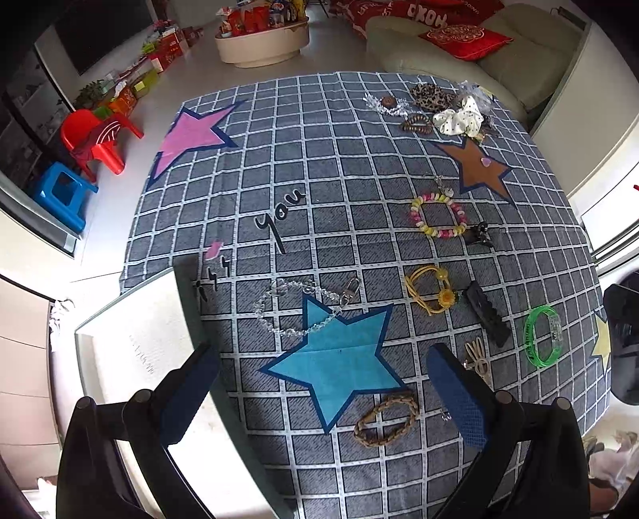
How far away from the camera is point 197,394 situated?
0.08 m

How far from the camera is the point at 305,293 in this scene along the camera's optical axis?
0.24 m

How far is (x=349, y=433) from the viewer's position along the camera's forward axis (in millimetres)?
186

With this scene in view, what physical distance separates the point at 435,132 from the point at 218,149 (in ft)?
1.25

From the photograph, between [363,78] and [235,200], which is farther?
[363,78]

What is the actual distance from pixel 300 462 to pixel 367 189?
1.031ft

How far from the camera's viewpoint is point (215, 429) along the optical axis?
0.18 metres

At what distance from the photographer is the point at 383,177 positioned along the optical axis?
1.004 feet

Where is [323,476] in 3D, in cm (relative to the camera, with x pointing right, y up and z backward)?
(0.1, -18.5, -16.8)

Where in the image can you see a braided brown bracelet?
(385, 419)

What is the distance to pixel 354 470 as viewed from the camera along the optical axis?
169 millimetres

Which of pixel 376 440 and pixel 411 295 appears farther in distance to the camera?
pixel 411 295

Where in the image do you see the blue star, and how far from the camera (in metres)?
(340, 359), 0.216 metres

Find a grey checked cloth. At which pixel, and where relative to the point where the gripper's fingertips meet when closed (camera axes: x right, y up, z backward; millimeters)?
(320, 168), offset (-3, 179, -189)

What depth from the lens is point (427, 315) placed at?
22.7 centimetres

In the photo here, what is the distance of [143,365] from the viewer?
0.693 feet

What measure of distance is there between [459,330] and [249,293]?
219 millimetres

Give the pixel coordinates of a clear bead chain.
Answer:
(294,308)

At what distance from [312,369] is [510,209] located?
1.126 feet

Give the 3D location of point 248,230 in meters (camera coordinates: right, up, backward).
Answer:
(-0.088, 0.051, -0.281)

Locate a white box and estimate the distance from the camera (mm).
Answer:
(136, 343), 223 mm

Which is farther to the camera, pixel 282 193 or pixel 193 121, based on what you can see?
pixel 193 121
